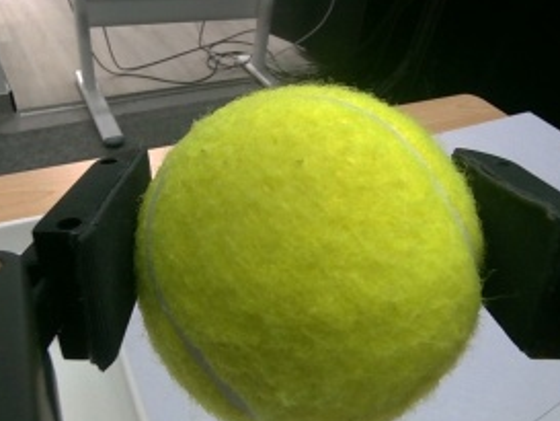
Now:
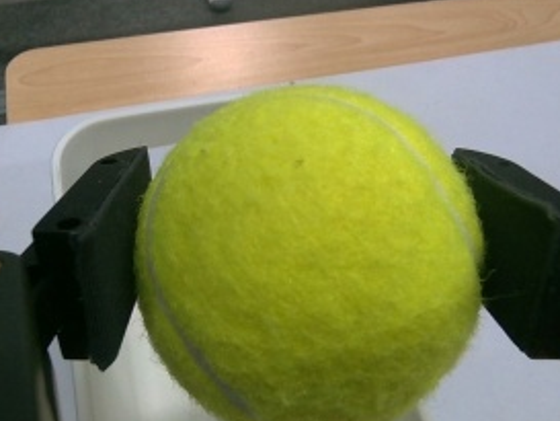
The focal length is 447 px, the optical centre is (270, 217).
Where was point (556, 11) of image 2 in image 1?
hidden
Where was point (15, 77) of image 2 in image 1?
out of view
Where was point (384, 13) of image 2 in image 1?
hidden
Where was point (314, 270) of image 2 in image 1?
moved
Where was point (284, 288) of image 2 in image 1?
moved
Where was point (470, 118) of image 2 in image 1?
hidden
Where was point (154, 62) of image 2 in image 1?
[8, 197]
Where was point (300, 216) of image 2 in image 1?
moved
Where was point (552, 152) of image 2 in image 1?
hidden
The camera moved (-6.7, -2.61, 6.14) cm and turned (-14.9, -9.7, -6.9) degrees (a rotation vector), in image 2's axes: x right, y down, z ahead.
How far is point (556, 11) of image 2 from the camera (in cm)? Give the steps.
Match in image 1: hidden, so can't triangulate
Depth ≈ 45.7 cm
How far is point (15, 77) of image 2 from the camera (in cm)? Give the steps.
Match in image 1: out of view, so can't triangulate
Depth ≈ 34.0 cm
